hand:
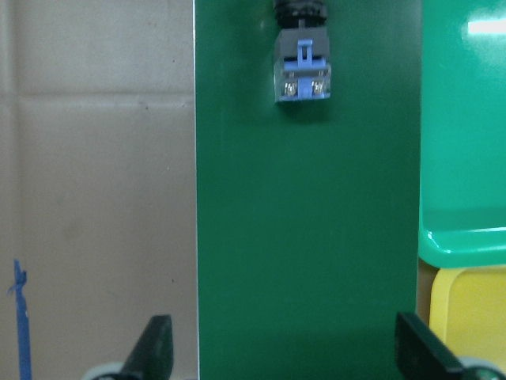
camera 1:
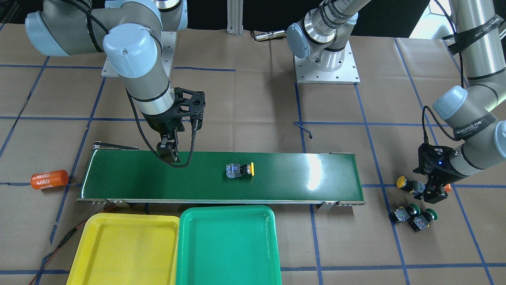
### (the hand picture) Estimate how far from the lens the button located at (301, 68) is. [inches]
8.7 inches

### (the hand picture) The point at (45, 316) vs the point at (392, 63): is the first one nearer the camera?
No

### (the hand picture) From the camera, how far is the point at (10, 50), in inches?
11.8 inches

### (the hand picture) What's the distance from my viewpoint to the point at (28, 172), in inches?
12.1 inches

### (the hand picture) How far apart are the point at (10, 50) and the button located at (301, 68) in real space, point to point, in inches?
9.8 inches

